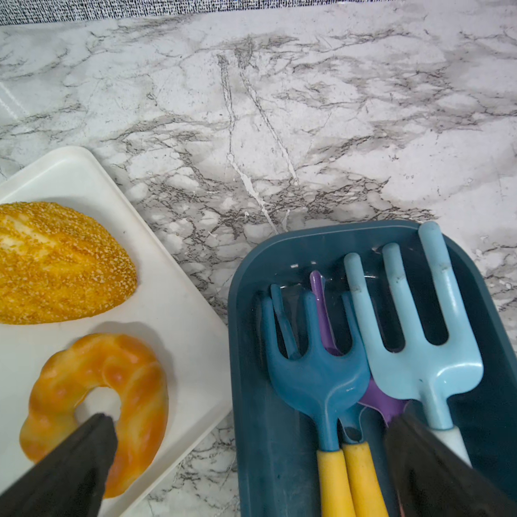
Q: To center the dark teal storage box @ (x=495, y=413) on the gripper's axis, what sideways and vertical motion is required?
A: 0.148 meters right; 0.063 meters down
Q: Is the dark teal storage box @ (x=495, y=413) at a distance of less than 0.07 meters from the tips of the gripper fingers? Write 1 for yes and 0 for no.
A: 0
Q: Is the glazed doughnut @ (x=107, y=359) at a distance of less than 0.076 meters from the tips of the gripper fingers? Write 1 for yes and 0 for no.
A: 0
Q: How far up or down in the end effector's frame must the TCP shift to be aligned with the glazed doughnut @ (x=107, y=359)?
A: 0.067 meters down
